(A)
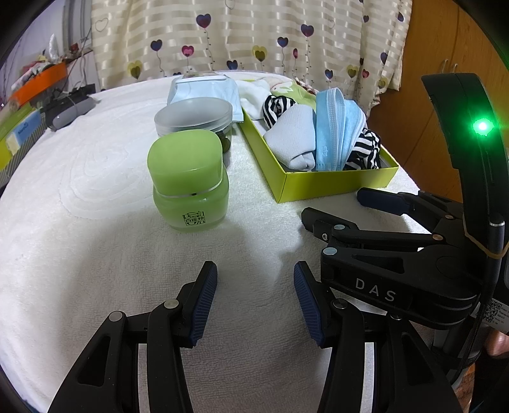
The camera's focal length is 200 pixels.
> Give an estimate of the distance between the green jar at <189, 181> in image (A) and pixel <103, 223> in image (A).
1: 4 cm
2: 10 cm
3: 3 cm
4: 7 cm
2
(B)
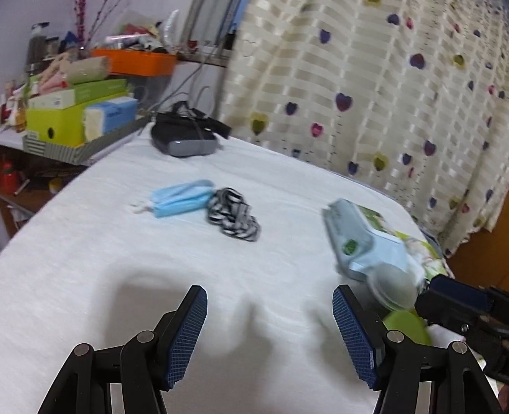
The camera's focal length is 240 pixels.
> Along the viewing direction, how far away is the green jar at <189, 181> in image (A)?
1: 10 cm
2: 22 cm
1
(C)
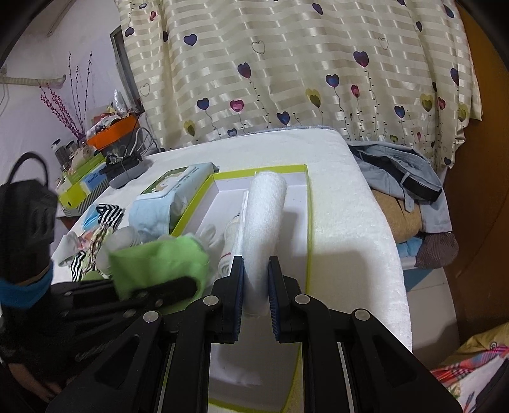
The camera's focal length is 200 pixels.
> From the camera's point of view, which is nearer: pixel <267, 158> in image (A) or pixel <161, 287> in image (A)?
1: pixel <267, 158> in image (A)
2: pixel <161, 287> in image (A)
2
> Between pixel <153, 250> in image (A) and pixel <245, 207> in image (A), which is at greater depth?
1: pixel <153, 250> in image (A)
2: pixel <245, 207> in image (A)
2
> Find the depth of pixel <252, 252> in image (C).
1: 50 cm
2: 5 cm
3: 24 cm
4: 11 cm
4
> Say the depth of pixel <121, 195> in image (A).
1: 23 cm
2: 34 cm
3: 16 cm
3
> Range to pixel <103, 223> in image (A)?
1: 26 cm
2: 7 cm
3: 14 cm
3
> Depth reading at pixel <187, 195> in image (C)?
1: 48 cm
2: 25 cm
2
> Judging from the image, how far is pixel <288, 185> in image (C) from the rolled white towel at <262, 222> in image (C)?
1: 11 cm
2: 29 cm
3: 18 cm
3
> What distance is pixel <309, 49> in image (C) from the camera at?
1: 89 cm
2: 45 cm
2
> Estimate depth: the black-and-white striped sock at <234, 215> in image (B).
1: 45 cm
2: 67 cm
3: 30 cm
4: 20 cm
3
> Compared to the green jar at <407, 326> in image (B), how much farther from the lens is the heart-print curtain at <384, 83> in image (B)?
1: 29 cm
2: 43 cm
2
